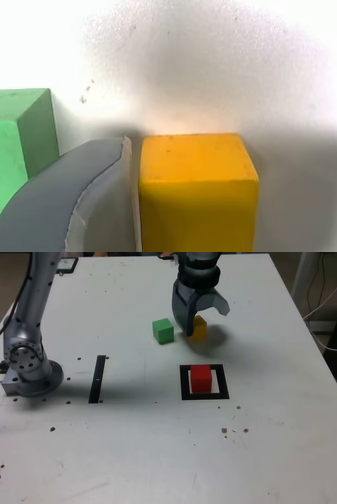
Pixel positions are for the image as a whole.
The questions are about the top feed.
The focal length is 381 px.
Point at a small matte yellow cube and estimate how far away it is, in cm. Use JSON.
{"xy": [197, 200], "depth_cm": 12.5}
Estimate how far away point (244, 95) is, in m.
0.149
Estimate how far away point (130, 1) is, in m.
0.136
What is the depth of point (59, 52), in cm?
14.7
